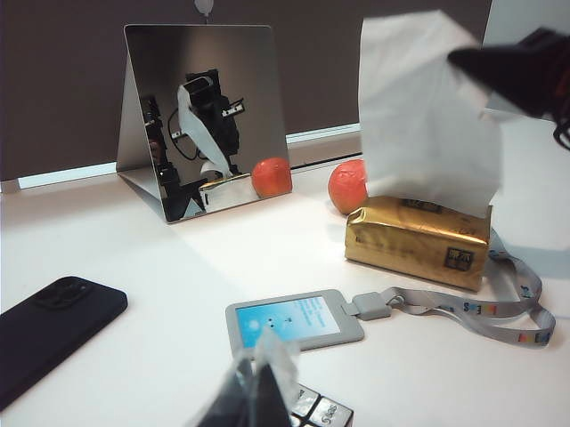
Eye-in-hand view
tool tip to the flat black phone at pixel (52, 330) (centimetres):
29.2
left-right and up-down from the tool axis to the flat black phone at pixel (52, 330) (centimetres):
18.1 left; 15.6 down
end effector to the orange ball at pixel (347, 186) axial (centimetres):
39.7
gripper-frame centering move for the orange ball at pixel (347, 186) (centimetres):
7.5 right; 13.6 down
